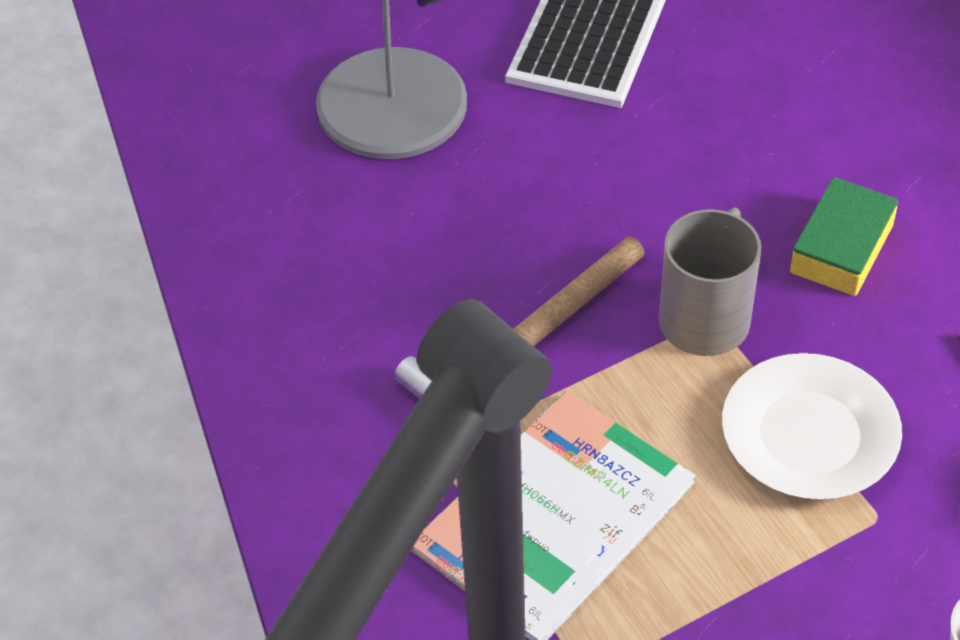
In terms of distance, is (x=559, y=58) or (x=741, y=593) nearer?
(x=741, y=593)

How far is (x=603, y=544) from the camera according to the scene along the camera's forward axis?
1.621m

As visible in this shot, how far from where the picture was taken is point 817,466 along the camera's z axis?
1.676 meters

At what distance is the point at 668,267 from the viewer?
1704 mm

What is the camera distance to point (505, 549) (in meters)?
1.171

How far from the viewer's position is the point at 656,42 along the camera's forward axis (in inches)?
80.13

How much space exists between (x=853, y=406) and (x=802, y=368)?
59 mm

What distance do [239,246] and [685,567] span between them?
1.864 feet

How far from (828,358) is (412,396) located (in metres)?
0.392

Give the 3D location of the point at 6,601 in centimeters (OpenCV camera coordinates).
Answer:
(-66.0, 39.2, 257.6)

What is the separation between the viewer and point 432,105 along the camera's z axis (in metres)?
1.957

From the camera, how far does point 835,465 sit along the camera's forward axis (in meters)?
1.676

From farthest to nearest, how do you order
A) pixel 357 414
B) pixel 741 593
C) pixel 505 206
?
pixel 505 206
pixel 357 414
pixel 741 593

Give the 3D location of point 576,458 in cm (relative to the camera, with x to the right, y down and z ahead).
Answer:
(8.8, 12.6, 167.8)

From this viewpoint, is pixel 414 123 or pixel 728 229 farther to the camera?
pixel 414 123

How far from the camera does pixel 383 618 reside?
1594mm

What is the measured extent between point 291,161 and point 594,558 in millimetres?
576
